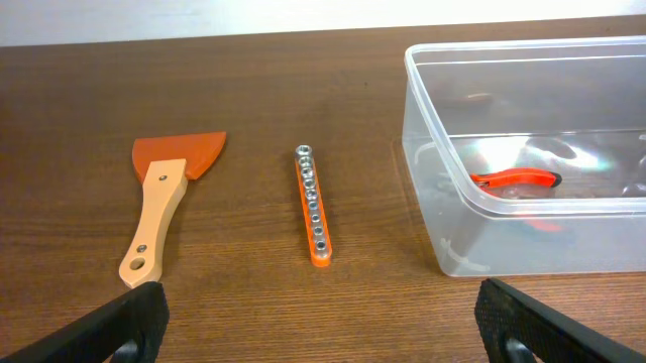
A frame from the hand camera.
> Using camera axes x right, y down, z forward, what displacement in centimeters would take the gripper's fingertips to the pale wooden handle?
(-14.2, -3.3, 19.8)
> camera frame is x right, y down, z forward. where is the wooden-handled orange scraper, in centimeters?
(-14.6, -2.2, 31.7)
